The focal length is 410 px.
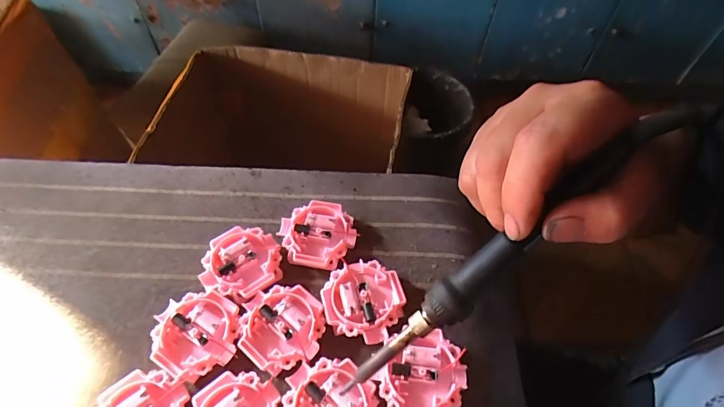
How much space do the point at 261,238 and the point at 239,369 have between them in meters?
0.089

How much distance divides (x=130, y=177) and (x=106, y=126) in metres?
0.799

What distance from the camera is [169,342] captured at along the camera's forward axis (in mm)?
253

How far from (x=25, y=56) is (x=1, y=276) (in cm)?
78.5

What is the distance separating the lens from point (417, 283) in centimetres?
28.8

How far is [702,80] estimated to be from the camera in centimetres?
135.7

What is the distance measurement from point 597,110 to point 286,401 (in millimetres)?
220

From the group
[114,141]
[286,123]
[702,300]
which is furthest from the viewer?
[114,141]

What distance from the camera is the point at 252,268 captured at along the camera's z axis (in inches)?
11.27

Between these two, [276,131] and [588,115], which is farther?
[276,131]

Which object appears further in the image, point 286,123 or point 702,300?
point 286,123

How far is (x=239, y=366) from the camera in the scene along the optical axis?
250 millimetres

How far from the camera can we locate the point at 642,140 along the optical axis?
0.185 meters

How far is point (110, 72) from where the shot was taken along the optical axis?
1328 millimetres

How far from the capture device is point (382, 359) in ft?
0.705

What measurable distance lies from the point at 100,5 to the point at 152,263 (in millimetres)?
1206

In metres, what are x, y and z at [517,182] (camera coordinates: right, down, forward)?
(0.068, -0.009, 0.179)

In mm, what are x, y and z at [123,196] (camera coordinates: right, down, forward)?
(-192, -6, 331)

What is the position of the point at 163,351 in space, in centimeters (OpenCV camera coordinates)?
(-12.1, 9.0, 24.9)

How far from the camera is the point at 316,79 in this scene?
2.481 ft

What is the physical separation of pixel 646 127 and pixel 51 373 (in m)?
0.358

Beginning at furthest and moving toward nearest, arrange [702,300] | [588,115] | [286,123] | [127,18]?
[127,18] → [286,123] → [702,300] → [588,115]

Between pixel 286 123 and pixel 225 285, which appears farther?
pixel 286 123
